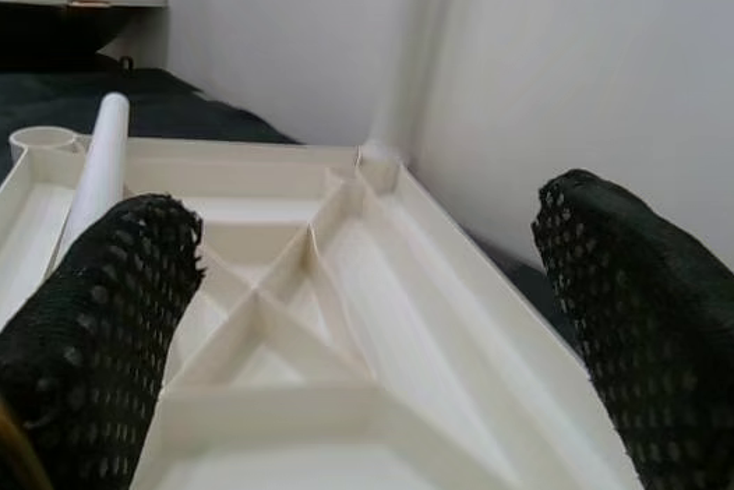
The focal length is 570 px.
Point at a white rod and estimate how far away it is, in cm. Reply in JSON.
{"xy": [99, 190], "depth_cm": 37.0}
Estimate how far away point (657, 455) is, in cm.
6.8
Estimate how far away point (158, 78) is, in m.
0.82
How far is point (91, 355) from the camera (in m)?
0.06
